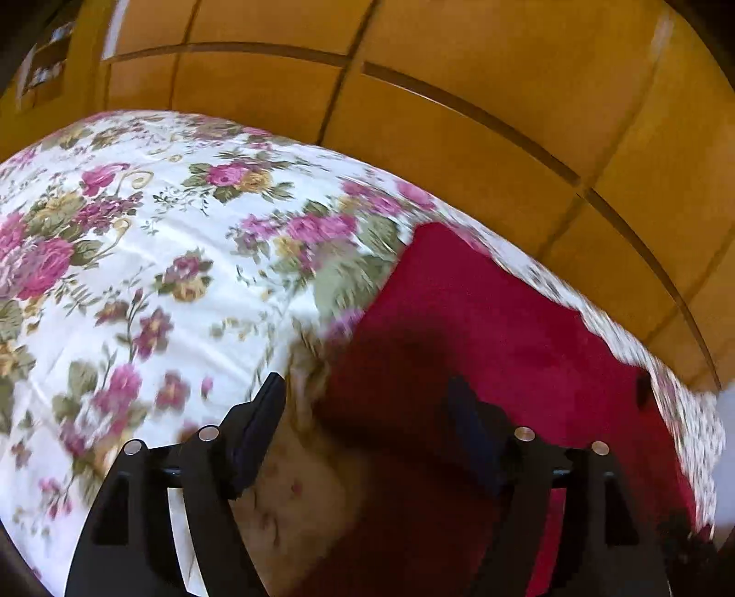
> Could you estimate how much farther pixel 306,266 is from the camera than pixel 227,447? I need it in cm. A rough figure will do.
12
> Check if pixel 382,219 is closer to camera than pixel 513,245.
yes
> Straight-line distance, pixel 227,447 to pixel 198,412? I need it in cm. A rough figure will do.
5
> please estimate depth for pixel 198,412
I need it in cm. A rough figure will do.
10
